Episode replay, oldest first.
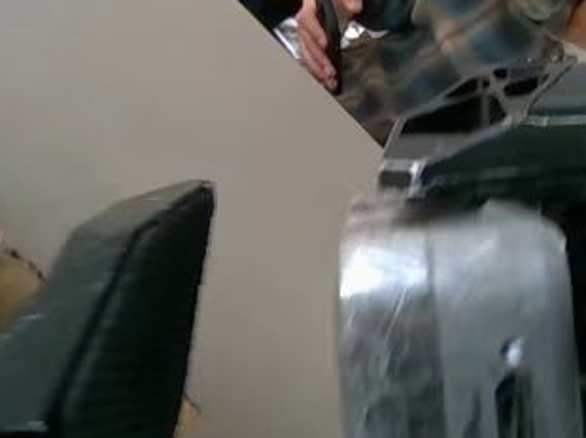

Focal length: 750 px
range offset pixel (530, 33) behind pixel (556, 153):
0.821m
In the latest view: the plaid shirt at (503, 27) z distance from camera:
0.935m
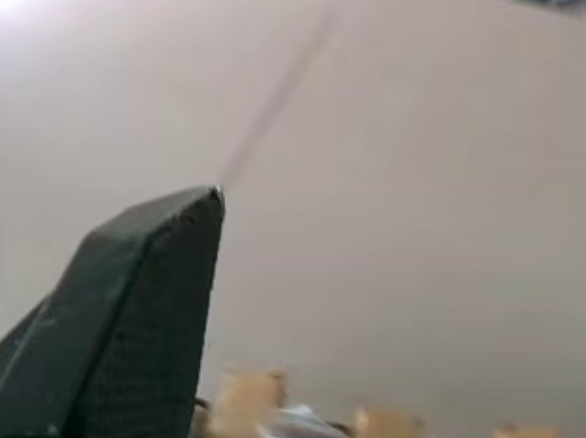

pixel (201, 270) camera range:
0.095m
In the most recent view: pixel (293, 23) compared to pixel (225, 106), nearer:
pixel (225, 106)
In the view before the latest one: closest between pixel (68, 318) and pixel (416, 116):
pixel (68, 318)
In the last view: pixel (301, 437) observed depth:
0.213m
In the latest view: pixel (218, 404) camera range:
0.225m
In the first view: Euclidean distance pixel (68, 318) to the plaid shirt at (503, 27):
0.951m
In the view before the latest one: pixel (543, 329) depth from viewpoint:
0.088m
